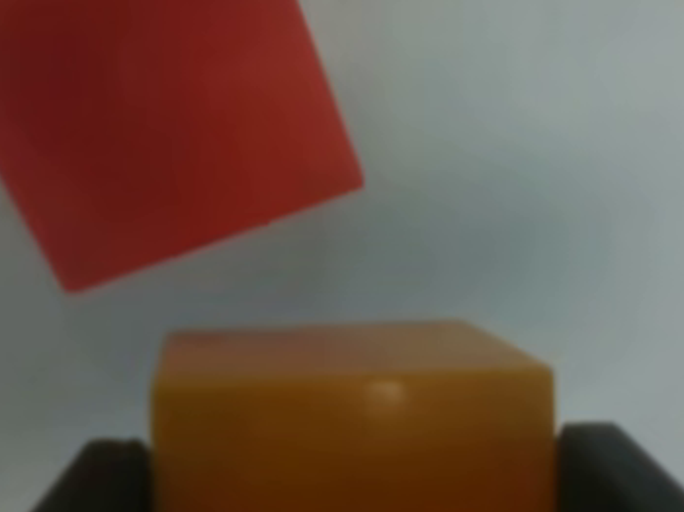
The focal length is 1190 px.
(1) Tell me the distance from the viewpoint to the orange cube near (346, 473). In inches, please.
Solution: 4.6 in, roughly.
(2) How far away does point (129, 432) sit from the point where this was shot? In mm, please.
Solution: About 216 mm.
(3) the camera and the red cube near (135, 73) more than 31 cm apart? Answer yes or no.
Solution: no
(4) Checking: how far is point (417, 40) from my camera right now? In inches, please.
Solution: Depth: 7.2 in.
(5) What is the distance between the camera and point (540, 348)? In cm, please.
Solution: Estimated at 22.3 cm.
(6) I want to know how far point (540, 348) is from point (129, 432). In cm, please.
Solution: My estimate is 7.7 cm.
